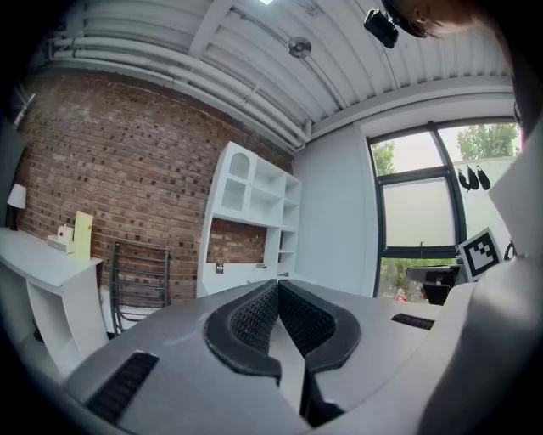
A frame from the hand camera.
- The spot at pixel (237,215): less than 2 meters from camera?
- Yes.
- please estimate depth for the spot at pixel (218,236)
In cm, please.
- 121 centimeters.
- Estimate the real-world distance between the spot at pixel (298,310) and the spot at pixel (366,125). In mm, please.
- 2060 millimeters.
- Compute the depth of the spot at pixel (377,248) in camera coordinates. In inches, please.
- 46 inches.
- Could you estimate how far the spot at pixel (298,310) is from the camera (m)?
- 0.08 meters.
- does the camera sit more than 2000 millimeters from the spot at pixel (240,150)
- No.
